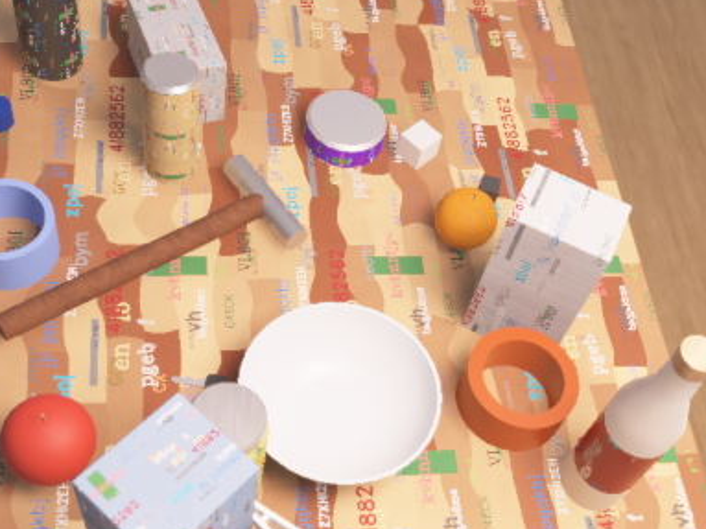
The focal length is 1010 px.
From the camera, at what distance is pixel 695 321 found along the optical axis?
1987 millimetres

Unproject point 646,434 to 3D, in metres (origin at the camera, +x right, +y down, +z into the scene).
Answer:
(0.226, 0.131, 0.767)

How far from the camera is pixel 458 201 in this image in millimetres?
994

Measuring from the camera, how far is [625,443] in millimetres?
785

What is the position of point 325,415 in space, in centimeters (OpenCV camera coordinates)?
(-2.4, 13.5, 89.7)

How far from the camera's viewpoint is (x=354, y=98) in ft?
3.549

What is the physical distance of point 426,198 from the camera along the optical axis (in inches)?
41.88

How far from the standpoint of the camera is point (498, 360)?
94.7cm

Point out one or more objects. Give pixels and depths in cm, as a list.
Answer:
- box (177, 32): 103.5 cm
- can (345, 128): 105.6 cm

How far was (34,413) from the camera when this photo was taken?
2.597 feet

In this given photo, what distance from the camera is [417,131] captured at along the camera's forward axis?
1.071m
